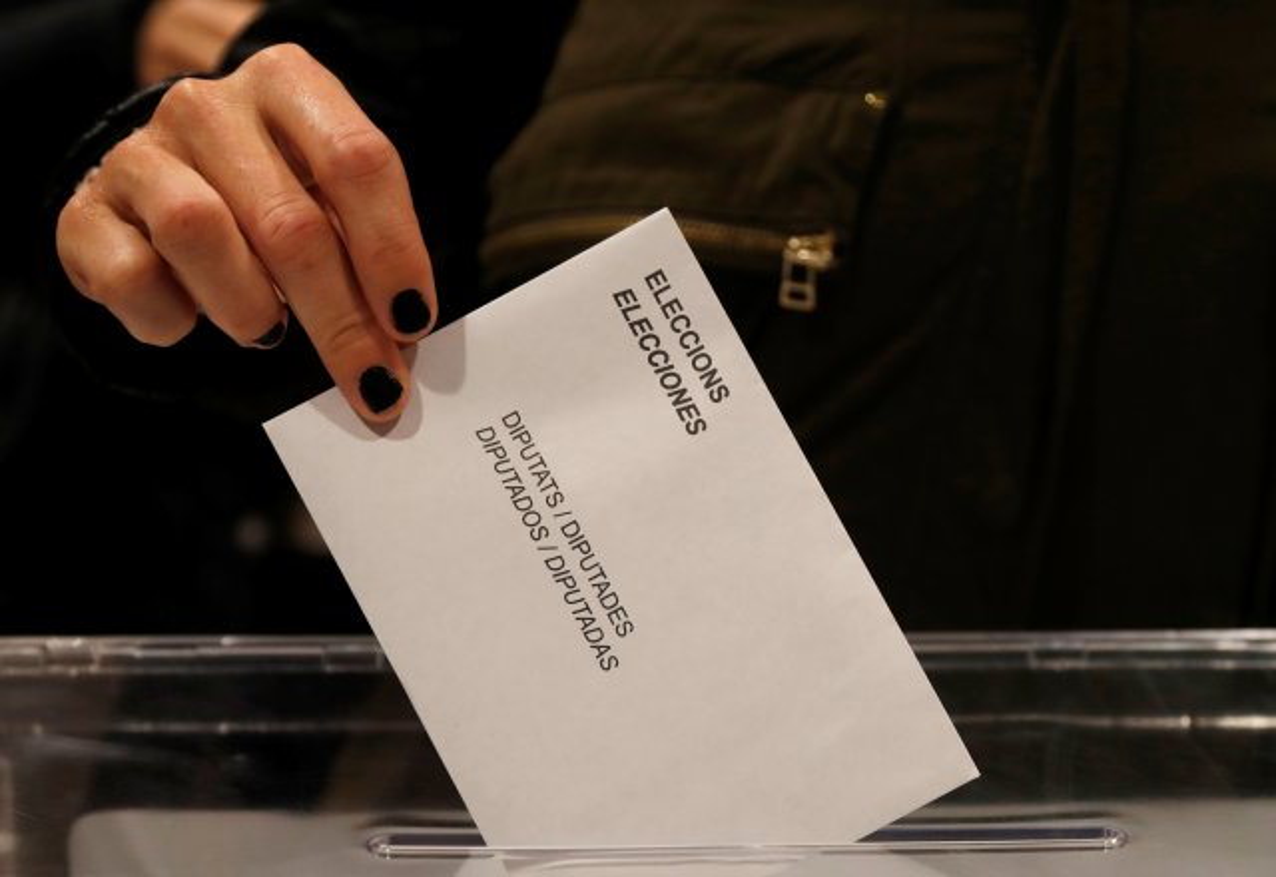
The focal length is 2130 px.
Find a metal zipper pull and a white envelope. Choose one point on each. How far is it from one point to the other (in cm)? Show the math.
Metal zipper pull: at (804, 270), depth ~ 69.3 cm
White envelope: at (625, 577), depth ~ 51.5 cm
Gap in the image plane ~ 10.5 cm
Depth gap = 69.3 - 51.5 = 17.8 cm
Distance = sqrt(gap in the image plane**2 + depth gap**2) = sqrt(10.5**2 + 17.8**2) = 20.7 cm
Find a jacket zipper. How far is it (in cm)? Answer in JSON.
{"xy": [702, 238], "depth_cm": 69.3}
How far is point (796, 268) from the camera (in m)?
0.692
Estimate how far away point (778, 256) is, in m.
0.691
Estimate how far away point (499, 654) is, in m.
0.516
